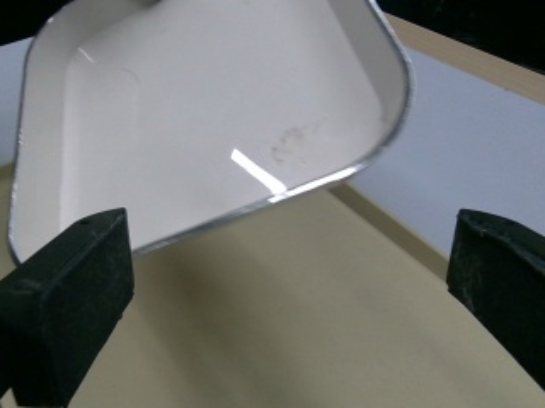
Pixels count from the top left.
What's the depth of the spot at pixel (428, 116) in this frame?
33 centimetres

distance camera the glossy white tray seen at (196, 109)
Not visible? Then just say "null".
18 centimetres

